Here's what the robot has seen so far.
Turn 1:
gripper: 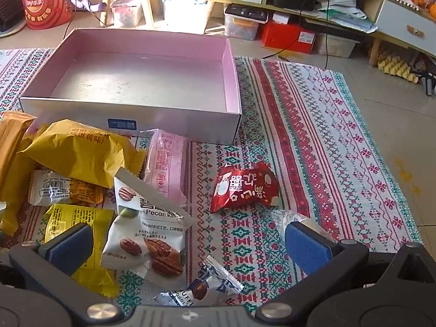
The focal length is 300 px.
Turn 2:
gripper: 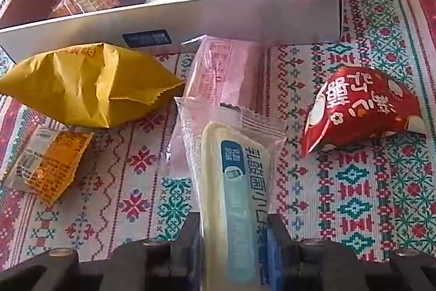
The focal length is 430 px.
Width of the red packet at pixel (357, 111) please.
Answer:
3.9 centimetres
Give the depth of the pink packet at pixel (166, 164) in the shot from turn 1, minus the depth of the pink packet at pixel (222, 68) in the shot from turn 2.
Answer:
3.8 centimetres
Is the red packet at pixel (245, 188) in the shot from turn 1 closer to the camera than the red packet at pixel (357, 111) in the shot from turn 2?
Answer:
no
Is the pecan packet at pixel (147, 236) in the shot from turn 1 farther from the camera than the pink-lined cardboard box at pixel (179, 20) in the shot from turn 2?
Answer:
no
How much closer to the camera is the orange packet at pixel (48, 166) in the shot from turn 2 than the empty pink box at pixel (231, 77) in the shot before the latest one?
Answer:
13.4 centimetres
